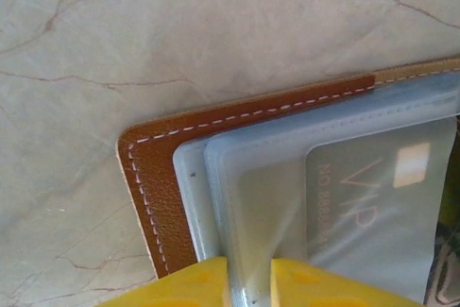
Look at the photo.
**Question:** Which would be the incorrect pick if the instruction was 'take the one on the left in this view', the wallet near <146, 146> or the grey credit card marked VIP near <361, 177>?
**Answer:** The grey credit card marked VIP

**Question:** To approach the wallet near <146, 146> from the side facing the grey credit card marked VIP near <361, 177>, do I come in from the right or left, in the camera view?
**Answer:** Right

